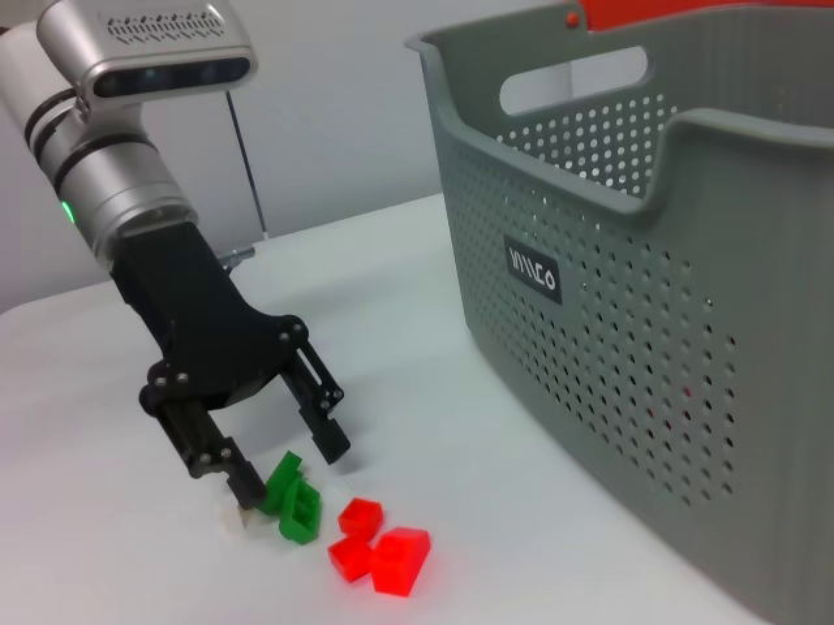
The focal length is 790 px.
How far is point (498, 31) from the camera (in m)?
0.49
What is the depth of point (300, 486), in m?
0.40
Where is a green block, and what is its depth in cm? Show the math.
Location: (295, 495)
Opposite edges: (281, 508), (320, 514)
Apparent size = √((320 − 281)² + (514 − 508)²) = 39 px
Real size ≈ 2.0 cm
Depth = focal length × real size / apparent size = 790 × 2.0 / 39 = 40.5 cm
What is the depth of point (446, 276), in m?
0.62
